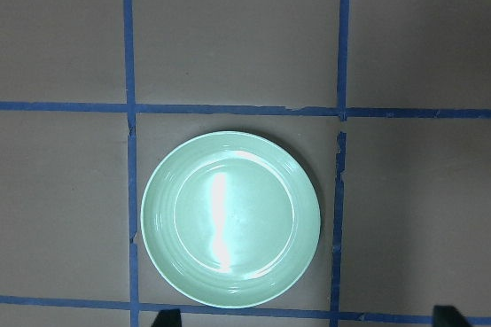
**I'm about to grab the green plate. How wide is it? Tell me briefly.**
Looks like 20.9 centimetres.

